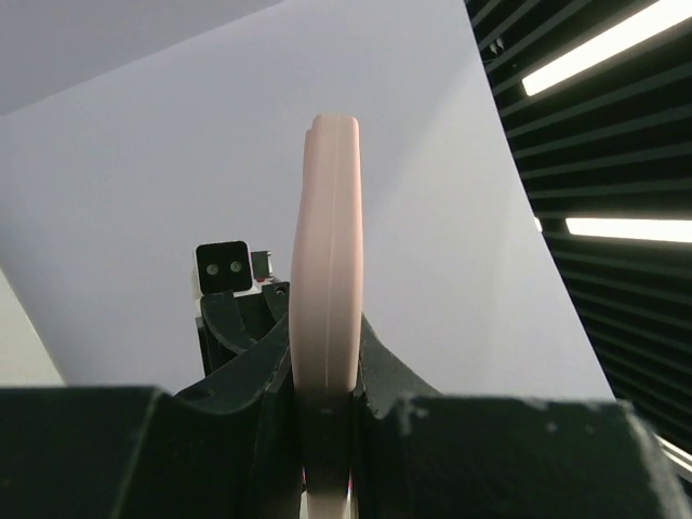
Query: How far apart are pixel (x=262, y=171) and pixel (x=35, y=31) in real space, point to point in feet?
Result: 1.2ft
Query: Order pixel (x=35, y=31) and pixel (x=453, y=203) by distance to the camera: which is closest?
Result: pixel (x=35, y=31)
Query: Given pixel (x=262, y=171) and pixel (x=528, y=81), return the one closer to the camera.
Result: pixel (x=262, y=171)
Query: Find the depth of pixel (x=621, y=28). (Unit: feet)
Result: 5.7ft
